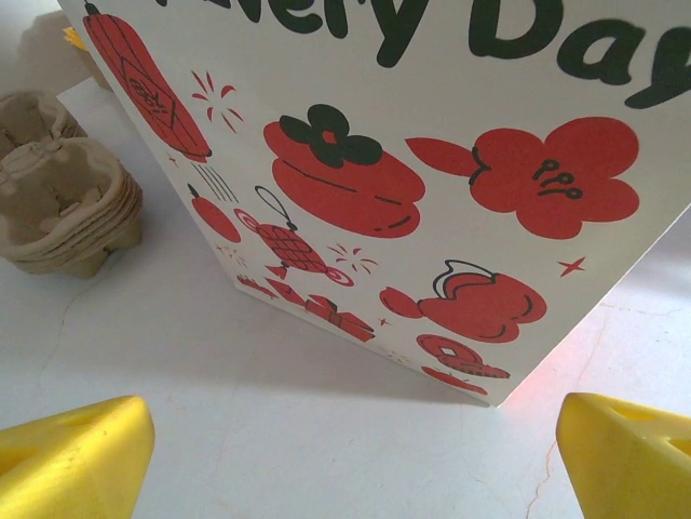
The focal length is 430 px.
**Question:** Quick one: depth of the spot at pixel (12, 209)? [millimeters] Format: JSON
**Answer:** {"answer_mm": 334}

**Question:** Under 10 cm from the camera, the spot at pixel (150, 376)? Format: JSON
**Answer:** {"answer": false}

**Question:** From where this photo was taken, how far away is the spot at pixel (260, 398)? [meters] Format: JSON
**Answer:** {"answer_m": 0.288}

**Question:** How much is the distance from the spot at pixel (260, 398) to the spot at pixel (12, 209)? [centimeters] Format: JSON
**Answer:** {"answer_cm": 25.2}

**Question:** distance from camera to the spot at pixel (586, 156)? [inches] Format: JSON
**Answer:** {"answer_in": 4.0}

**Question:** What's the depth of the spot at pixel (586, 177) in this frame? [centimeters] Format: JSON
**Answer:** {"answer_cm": 10.5}

